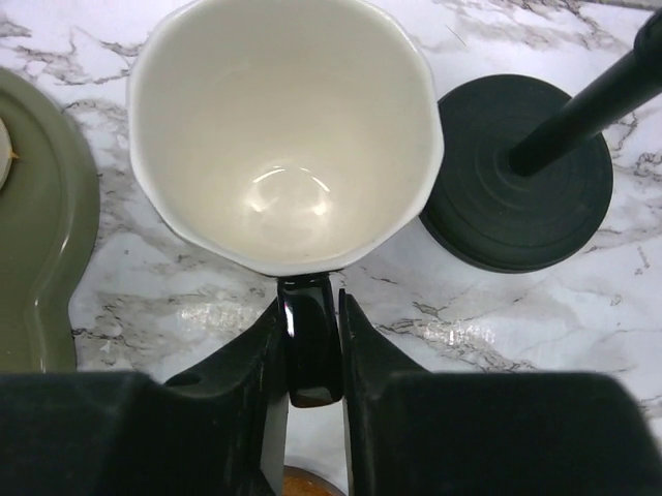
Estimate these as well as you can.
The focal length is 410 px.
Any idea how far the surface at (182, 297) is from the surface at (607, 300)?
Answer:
227 millimetres
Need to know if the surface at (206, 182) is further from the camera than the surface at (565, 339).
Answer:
nope
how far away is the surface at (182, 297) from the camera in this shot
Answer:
208 millimetres
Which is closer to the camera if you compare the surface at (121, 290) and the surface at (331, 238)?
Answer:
the surface at (331, 238)
